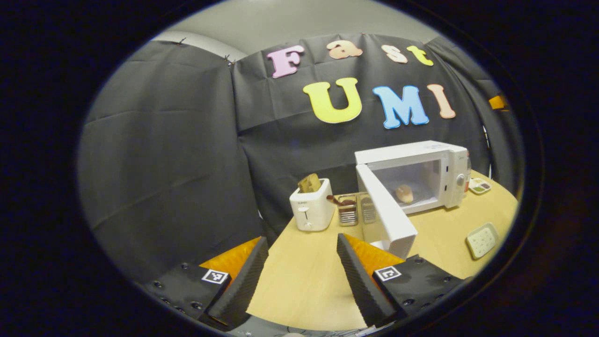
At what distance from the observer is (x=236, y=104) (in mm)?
870

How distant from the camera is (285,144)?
87.4 centimetres

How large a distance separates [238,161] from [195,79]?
0.68 metres

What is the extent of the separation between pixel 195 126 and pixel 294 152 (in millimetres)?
591

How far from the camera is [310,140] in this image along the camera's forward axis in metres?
0.85

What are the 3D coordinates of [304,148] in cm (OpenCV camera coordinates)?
(2.9, -14.6, 85.9)

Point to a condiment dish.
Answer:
[480,186]

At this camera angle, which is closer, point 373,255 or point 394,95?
point 373,255

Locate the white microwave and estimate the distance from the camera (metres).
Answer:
(412,161), 0.374 metres

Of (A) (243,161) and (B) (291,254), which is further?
(A) (243,161)

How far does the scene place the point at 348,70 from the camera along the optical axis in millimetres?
752

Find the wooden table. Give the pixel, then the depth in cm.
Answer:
(304, 276), 32.4 cm

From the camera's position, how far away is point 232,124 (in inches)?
32.50

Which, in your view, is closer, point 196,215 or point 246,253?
point 246,253

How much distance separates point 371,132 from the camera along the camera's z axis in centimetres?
78.8

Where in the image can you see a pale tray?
[482,240]

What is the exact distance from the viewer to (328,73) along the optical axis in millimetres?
788

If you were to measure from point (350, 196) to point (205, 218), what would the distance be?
68.7 cm

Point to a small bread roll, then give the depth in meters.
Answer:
[404, 193], 0.460 meters

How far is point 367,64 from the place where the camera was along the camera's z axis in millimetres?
697

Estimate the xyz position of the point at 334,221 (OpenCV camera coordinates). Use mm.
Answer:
(150, 248, 603)

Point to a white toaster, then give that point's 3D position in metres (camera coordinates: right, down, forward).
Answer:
(311, 210), at (0.042, 0.165, 0.521)

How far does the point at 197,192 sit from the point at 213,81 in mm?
796
